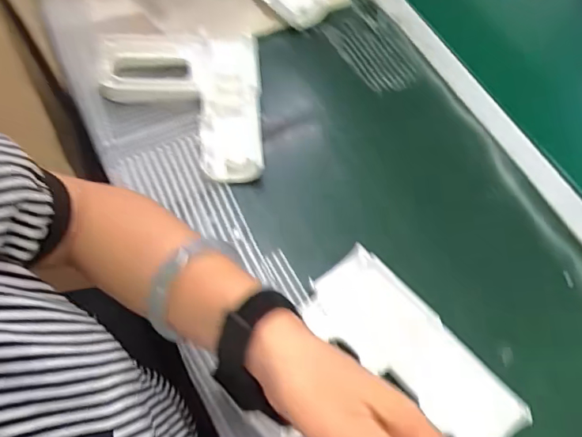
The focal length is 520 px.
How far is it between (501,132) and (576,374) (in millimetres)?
277

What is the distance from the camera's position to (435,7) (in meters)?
1.337

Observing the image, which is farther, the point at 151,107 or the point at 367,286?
the point at 151,107

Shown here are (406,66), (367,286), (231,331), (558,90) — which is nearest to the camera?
(231,331)

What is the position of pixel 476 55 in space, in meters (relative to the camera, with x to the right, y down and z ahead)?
(0.491, -0.430, 1.371)

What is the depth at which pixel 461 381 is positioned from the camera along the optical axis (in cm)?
46.3

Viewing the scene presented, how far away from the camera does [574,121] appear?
4.507ft

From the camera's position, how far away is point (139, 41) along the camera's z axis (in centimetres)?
63.7

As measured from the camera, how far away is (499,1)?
1.202 metres

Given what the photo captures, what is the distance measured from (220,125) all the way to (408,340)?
32.1 centimetres

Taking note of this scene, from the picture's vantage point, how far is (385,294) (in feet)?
1.617

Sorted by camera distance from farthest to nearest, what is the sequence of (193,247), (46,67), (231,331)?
(46,67) > (193,247) > (231,331)

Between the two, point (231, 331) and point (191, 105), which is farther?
point (191, 105)

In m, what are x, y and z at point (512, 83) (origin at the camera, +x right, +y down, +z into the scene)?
(0.595, -0.363, 1.394)

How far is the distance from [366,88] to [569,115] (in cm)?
98.1

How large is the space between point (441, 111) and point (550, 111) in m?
0.959

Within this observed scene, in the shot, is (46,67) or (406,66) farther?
(406,66)

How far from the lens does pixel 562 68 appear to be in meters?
1.283

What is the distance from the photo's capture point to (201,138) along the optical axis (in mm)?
578

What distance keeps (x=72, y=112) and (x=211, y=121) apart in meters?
0.161

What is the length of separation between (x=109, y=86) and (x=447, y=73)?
16.74 inches

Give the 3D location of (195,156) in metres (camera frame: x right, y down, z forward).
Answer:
(-0.108, -0.070, 0.587)

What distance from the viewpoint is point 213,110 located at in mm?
612
